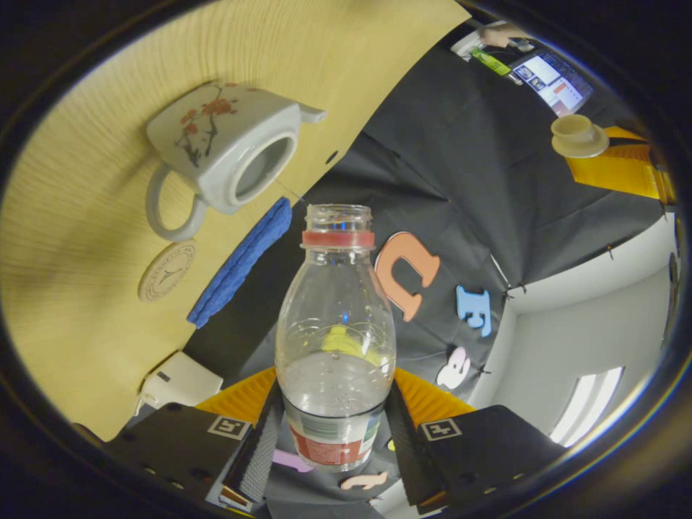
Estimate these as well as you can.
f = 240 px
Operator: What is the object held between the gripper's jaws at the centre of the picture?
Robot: It is a clear plastic bottle with no cap.
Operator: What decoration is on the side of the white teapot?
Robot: Red flowers on dark branches
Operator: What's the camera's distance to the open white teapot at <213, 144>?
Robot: The open white teapot at <213, 144> appears at a camera distance of 7.0 cm.
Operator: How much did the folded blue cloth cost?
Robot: Can't tell from the photo
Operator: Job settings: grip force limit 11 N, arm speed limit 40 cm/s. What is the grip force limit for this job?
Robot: The grip force limit is 11 N.
